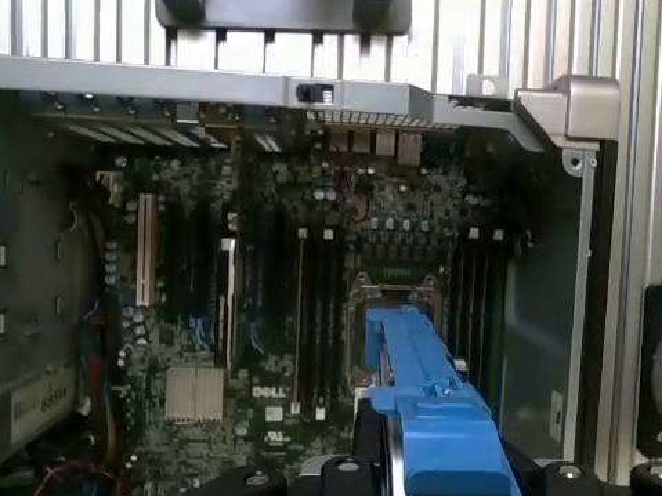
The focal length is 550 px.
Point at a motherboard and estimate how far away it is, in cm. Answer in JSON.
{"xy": [254, 249], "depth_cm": 43.2}
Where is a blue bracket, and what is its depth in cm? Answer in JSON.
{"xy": [454, 455], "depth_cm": 11.2}
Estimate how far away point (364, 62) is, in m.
0.46
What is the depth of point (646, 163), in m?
0.49
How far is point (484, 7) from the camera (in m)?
0.47
